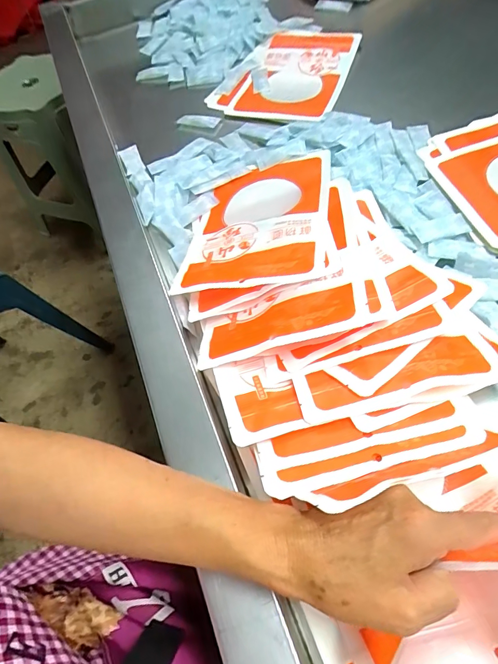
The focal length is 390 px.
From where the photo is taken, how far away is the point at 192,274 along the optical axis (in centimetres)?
43.7

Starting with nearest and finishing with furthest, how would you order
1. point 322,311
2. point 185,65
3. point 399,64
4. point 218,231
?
point 322,311
point 218,231
point 399,64
point 185,65

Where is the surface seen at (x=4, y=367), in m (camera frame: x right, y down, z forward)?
(-0.762, 0.109, 1.228)

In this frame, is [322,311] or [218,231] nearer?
[322,311]

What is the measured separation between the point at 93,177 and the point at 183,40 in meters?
0.416

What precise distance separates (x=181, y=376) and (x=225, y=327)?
0.252 ft

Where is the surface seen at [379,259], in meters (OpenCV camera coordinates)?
(0.134, -0.075, 0.405)

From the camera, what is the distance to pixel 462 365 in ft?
1.039

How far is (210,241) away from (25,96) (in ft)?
3.997

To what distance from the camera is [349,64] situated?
657 mm

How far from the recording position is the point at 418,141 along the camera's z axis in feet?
1.755

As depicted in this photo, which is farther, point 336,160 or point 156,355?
point 336,160

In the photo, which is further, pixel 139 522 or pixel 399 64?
pixel 399 64

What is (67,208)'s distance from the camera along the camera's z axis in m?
1.340

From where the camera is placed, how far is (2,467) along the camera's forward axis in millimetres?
255

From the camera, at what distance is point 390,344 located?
0.335 metres

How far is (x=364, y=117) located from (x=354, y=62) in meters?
0.168

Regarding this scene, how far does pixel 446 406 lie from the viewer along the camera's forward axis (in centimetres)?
31.1

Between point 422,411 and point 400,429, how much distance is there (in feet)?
0.082

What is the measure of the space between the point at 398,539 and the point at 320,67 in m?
0.709

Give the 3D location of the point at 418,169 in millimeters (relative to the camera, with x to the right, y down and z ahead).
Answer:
(218, -208, 506)

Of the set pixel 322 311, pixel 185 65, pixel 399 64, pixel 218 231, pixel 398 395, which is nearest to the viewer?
pixel 398 395

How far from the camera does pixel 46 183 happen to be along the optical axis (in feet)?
4.548
